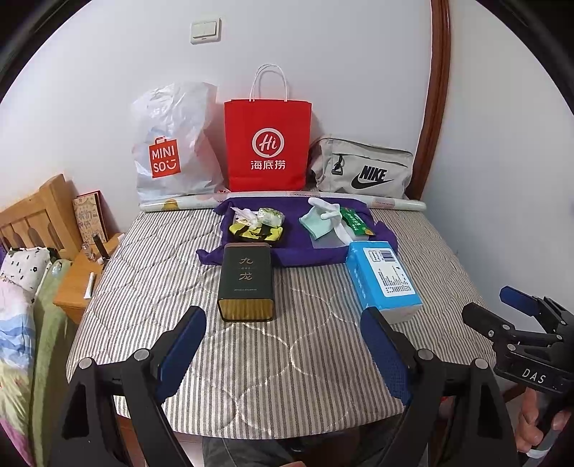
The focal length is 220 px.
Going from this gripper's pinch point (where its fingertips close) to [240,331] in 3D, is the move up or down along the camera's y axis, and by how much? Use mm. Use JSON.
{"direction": "down", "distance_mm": 90}

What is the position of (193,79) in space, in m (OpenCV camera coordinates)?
(-0.266, -0.500, 0.468)

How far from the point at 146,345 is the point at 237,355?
5.90 inches

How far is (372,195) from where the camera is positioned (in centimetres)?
61.7

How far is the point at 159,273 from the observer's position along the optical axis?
38.9cm

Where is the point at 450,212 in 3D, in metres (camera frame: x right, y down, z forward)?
(0.609, -0.134, 0.625)

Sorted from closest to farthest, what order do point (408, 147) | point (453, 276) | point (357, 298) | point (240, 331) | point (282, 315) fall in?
point (240, 331), point (282, 315), point (357, 298), point (453, 276), point (408, 147)

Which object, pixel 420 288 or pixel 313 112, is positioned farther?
pixel 313 112

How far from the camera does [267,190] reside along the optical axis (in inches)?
24.95

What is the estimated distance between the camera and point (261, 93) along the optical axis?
539mm

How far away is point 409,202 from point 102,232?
45.09 inches

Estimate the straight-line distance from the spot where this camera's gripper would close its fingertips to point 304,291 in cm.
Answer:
26.1

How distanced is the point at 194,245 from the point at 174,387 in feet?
1.387

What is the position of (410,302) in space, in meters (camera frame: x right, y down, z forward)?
(0.200, 0.083, 0.300)

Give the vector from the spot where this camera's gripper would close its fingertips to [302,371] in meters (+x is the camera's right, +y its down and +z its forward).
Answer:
(0.027, 0.137, 0.144)

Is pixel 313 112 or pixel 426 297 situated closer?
pixel 426 297

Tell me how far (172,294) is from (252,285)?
16.6 cm

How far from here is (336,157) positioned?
0.593 m

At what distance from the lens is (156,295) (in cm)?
35.0

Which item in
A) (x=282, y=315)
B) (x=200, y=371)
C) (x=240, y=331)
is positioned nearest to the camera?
(x=200, y=371)

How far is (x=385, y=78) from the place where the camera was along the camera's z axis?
0.518m

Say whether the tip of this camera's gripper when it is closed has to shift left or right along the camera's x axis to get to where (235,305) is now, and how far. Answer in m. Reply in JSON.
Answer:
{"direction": "left", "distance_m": 0.067}

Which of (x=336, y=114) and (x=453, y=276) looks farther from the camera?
(x=336, y=114)

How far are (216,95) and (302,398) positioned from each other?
74.5 cm

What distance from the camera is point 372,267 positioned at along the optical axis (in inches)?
13.96

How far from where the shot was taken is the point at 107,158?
55.4 cm

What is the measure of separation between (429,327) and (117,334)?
1.825 ft
